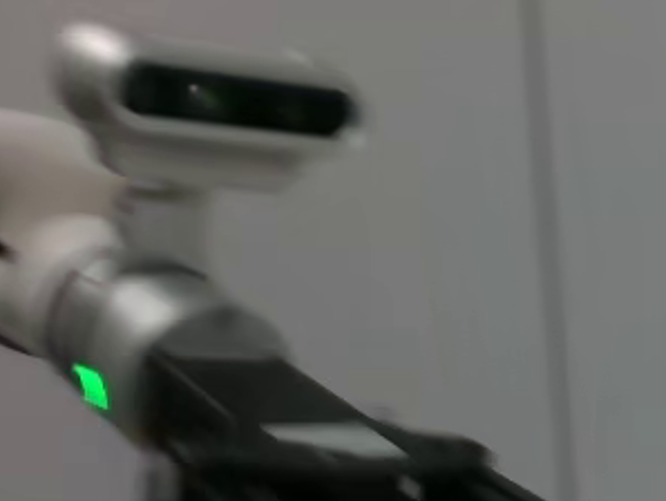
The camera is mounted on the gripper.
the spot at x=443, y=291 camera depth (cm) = 80.1
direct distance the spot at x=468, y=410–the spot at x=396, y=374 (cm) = 5.2
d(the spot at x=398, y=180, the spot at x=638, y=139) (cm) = 15.4
